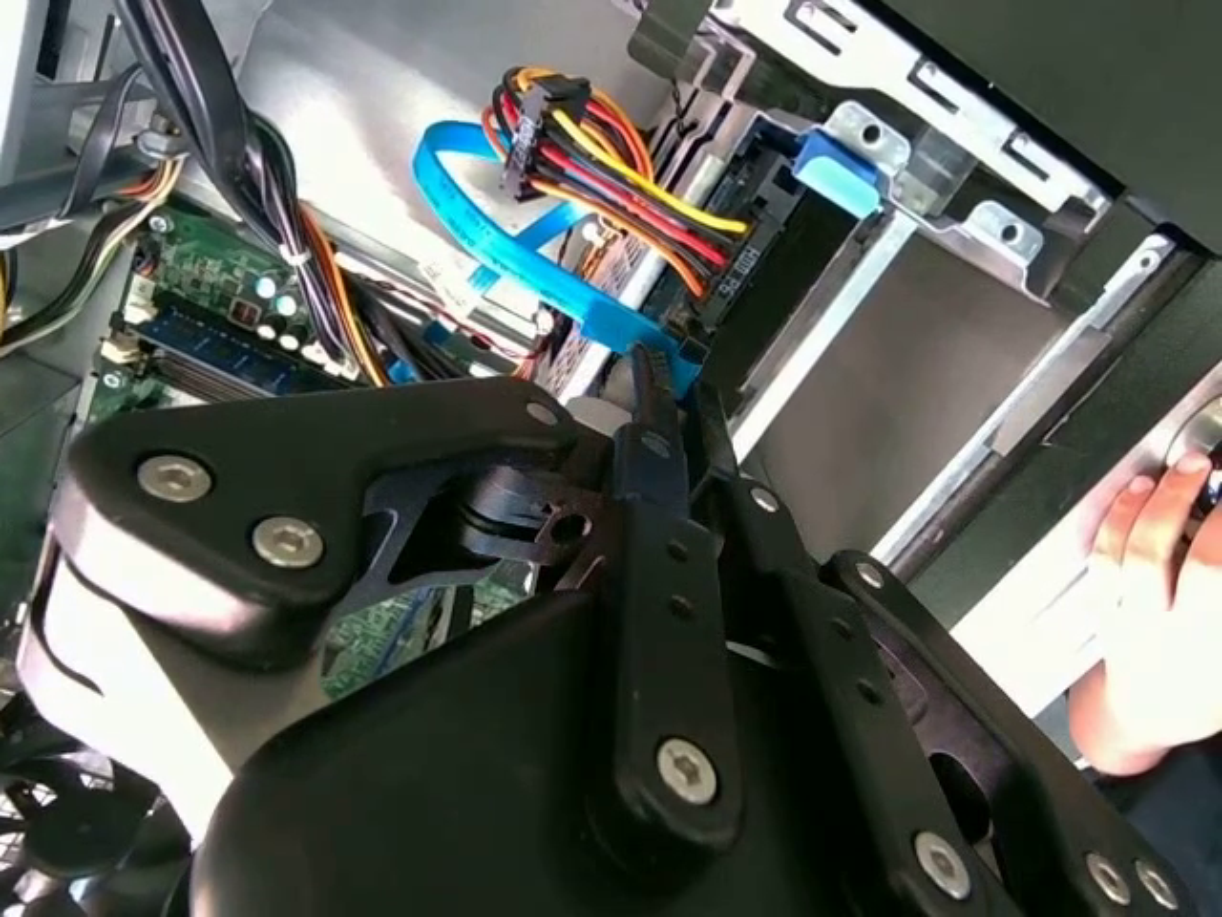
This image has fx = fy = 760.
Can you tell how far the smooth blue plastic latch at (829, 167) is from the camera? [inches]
5.5 in.
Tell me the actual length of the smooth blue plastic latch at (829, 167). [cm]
1.8 cm.
